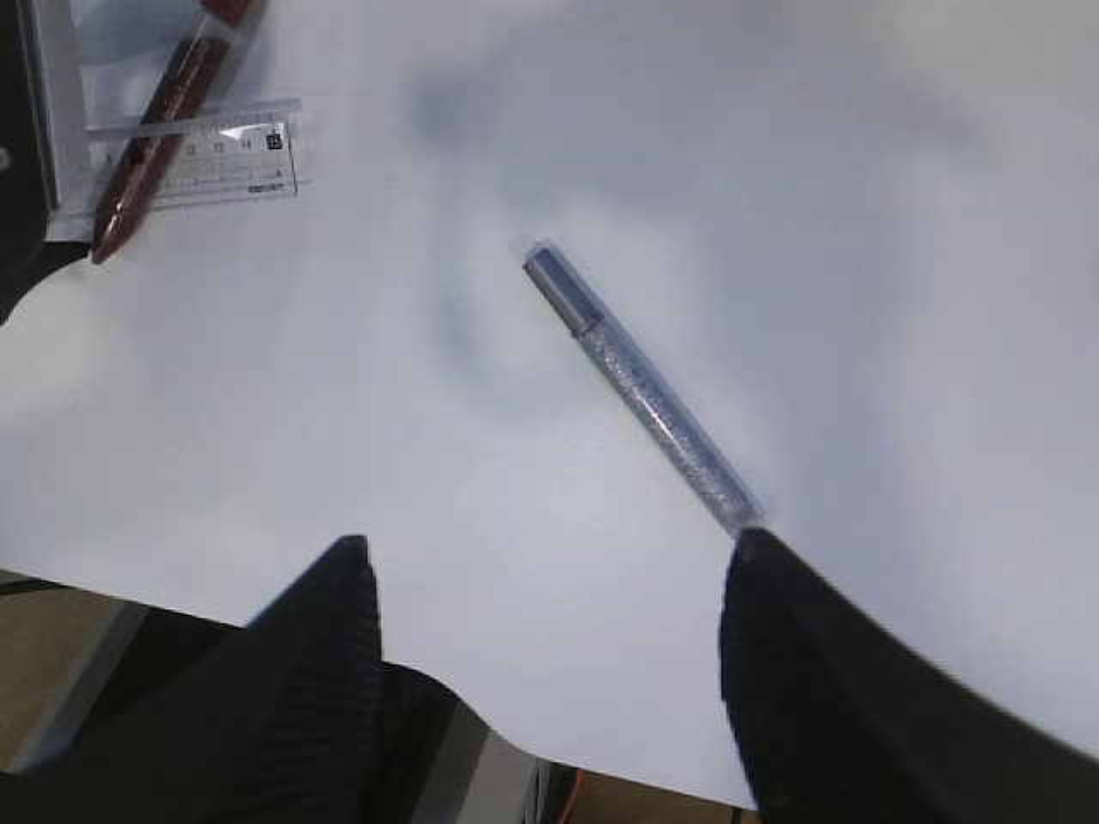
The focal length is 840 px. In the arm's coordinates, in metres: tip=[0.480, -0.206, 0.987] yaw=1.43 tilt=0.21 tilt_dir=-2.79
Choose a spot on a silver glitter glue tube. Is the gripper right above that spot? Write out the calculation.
Silver glitter glue tube: at (608, 344)
Going straight down, the gripper lands at: (586, 328)
Gap right in the image ~ 0.008 m
Gap up in the image ~ -0.006 m
Image right, in the arm's axes = (cos(yaw), sin(yaw)) = (cos(1.43), sin(1.43)) = (0.140, 0.990)
Image up, in the arm's axes = (-sin(yaw), cos(yaw)) = (-0.990, 0.140)
Move = gap right * image right + gap up * image up = 0.008 * (0.140, 0.990) + (-0.006) * (-0.990, 0.140) = (0.007, 0.007) m
Target = tip + move = (0.480, -0.206) + (0.007, 0.007) = (0.487, -0.199) m
Distance to move = sqrt(0.007**2 + 0.007**2) = 0.010 m
Lined up (within 0.02 m)? 0.010 < 0.02, so yes
